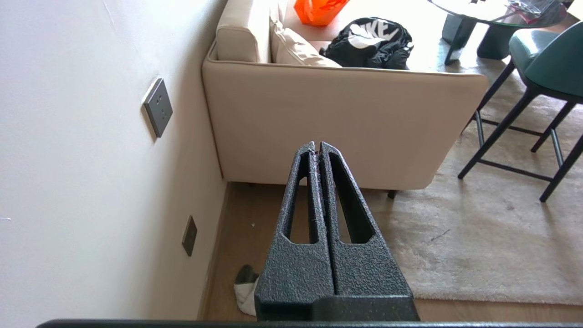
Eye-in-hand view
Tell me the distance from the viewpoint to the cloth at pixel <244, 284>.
About 1048 mm

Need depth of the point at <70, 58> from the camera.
About 339 mm

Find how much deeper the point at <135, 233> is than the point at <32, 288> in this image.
About 204 mm

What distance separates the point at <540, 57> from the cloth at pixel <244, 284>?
About 1304 mm

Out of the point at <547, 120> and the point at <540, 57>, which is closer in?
The point at <540, 57>

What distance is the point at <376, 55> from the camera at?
About 1199 mm

